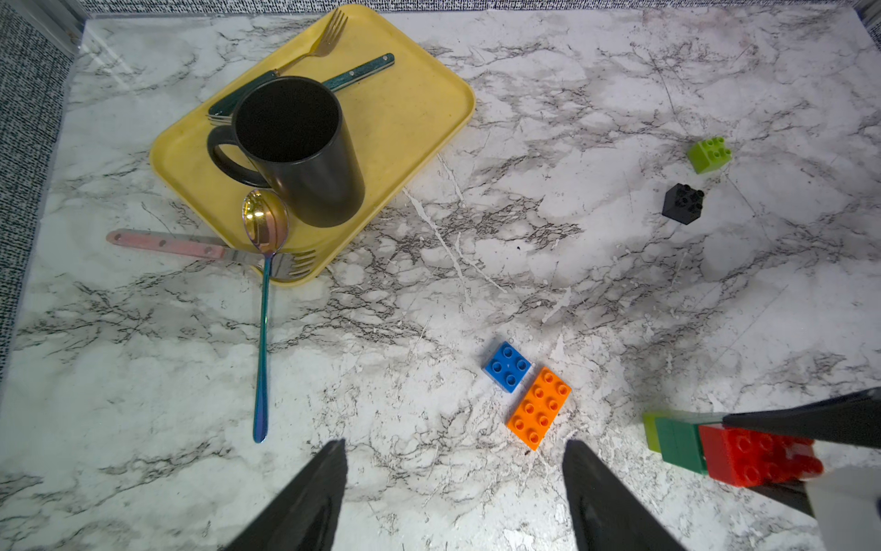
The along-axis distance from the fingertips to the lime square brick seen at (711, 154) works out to 315 mm.
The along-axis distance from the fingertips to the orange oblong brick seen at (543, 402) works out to 139 mm.
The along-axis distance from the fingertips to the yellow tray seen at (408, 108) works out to 336 mm.
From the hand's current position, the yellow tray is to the left.
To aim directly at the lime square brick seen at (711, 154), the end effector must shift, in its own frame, up.
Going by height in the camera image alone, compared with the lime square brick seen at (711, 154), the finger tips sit lower.
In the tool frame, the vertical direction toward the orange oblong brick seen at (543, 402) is down.
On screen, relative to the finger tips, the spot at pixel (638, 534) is lower.
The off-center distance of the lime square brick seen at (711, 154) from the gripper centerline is 300 mm right.
